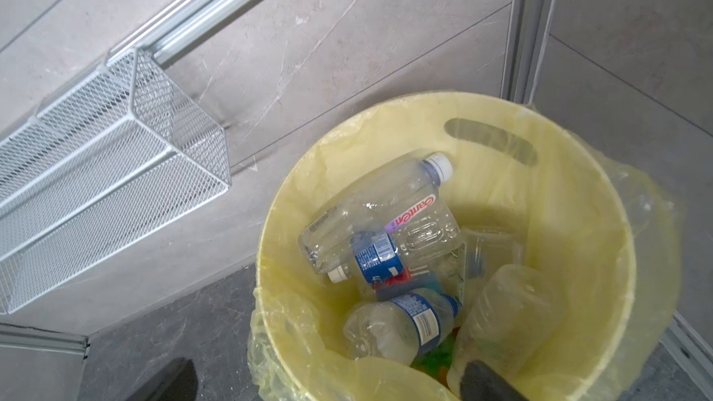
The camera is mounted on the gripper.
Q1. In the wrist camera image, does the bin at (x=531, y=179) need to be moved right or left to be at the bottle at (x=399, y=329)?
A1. Left

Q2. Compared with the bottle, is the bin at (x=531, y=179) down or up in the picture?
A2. Up

